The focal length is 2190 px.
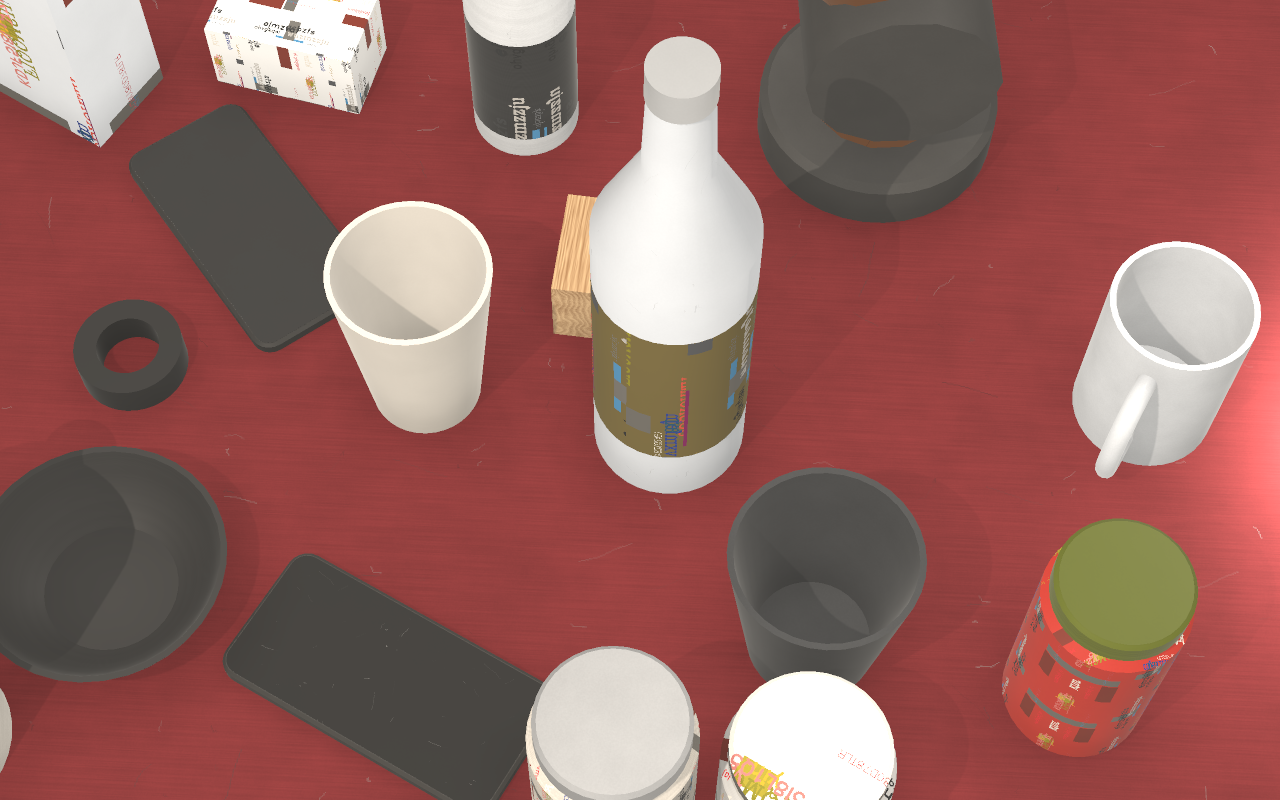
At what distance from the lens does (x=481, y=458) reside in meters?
1.105

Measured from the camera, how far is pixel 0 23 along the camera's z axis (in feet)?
3.725

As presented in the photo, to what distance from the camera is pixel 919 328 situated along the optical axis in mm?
1142

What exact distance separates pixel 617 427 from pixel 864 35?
0.727ft

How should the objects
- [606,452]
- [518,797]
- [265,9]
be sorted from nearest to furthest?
1. [518,797]
2. [606,452]
3. [265,9]

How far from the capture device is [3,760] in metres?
1.025

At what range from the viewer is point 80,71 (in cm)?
113.9

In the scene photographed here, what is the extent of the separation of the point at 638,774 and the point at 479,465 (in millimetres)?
266

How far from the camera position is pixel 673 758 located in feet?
2.890

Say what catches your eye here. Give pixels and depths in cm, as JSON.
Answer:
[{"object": "jar", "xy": [1099, 636], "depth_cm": 91.7}, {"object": "cup", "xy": [414, 296], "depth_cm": 110.2}]

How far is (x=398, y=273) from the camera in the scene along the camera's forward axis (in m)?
1.084

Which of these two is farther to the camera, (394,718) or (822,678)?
(394,718)

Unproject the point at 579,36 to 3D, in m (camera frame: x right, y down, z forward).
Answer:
(-0.034, -0.205, 1.231)

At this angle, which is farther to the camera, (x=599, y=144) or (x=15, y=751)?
(x=599, y=144)

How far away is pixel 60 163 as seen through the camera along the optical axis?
1.188 m

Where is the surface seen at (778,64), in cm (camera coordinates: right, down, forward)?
(7.5, -18.1, 117.9)

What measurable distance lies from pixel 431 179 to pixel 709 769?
0.363 meters

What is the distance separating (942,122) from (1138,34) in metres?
0.191
